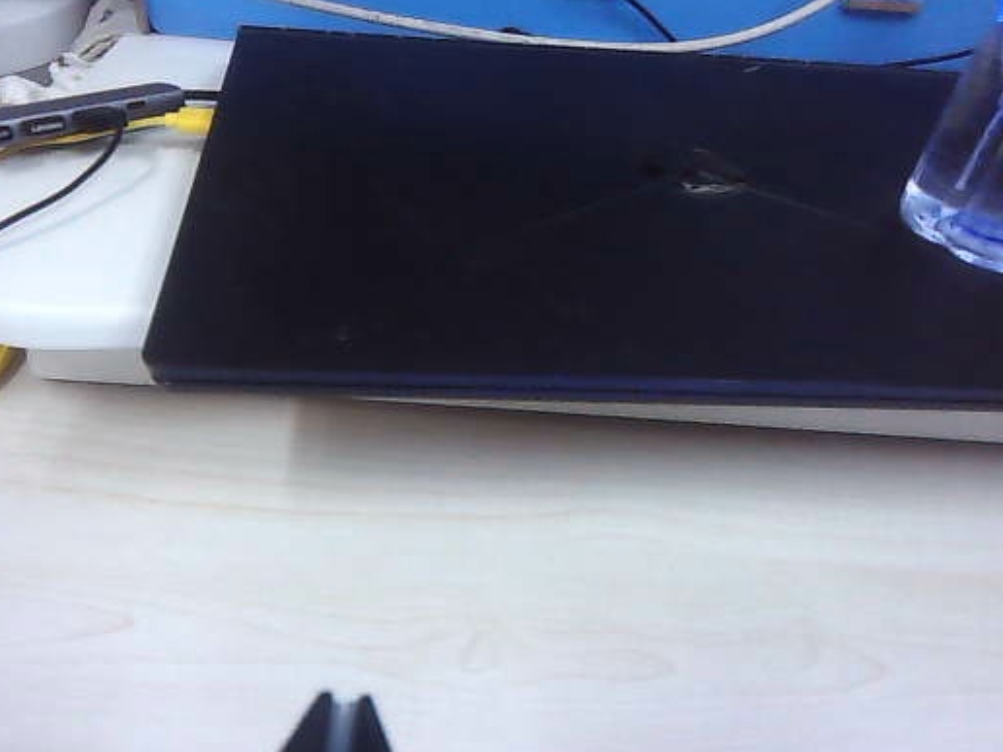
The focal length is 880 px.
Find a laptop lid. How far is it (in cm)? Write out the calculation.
Position in the image: (568, 220)
Edge pixels: (189, 202), (949, 254)
Apparent span = √((949 - 189)² + (254 - 202)²) = 762 px
Physical span ≈ 25.1 cm
Distance = focal length · physical span / apparent span = 880 · 25.1 / 762 = 29.0 cm
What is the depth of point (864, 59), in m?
0.49
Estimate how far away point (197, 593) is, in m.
0.26
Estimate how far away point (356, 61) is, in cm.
39.0
